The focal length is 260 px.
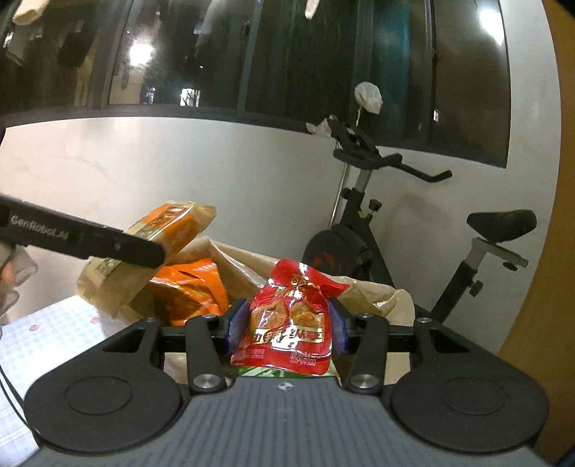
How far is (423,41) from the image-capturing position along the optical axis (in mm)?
1117

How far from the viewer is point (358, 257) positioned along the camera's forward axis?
1070 millimetres

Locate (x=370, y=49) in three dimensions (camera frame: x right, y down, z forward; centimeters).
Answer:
(58.7, -128.9, 143.8)

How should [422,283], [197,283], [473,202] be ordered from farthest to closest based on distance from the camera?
[422,283] > [473,202] > [197,283]

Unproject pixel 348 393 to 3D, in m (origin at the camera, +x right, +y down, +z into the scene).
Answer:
(0.014, 0.035, 0.053)

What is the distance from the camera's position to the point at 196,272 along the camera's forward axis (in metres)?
0.328

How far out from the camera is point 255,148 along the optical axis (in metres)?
1.219

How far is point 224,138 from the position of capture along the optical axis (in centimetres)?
113.4

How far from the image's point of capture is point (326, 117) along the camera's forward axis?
1499 mm

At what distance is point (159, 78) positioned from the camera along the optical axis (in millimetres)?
1041

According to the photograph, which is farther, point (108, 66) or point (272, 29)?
point (272, 29)

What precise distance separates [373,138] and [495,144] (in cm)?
76.3

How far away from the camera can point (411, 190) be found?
1.154m

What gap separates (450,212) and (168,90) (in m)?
1.407

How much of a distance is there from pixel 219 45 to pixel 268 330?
149.8 centimetres

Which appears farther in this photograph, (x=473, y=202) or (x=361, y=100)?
(x=361, y=100)

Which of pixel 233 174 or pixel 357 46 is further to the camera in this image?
pixel 357 46

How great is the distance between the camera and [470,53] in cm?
83.9

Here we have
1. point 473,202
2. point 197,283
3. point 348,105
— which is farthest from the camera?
point 348,105

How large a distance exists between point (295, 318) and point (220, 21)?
1583 millimetres

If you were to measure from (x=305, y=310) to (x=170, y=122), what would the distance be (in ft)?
3.698

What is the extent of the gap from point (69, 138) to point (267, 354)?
1212mm

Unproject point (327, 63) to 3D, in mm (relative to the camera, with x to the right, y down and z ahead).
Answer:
(274, -1101, 1424)
